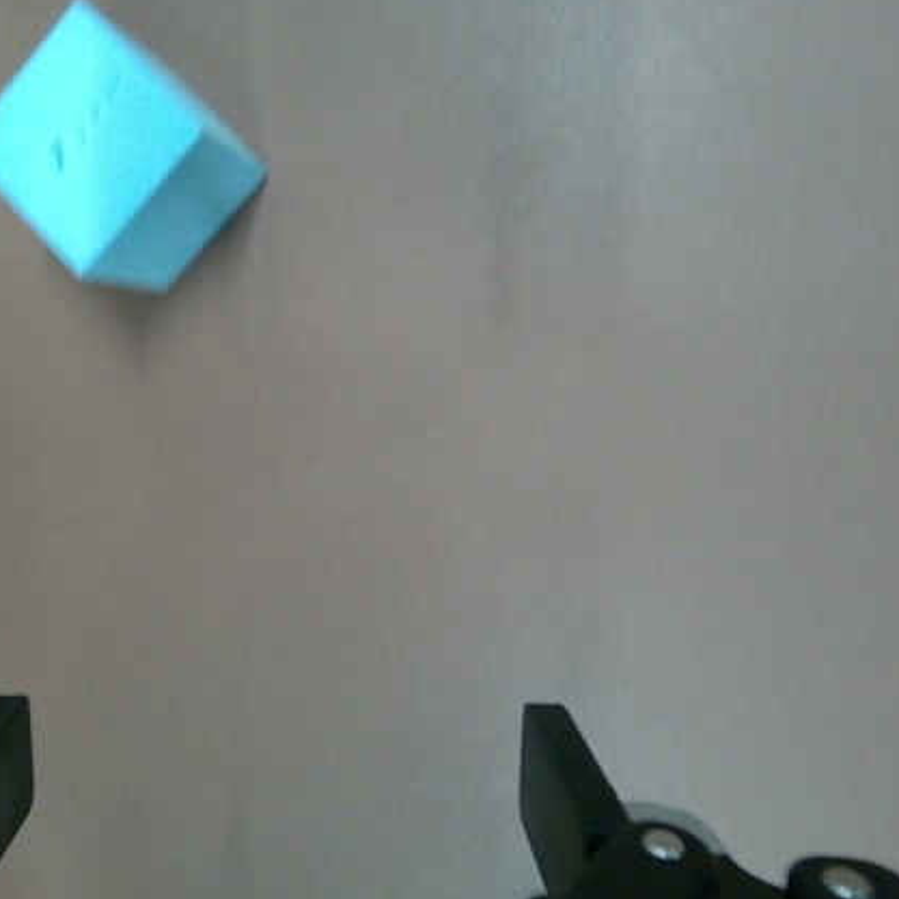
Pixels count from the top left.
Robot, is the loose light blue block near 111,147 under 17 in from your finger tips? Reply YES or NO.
YES
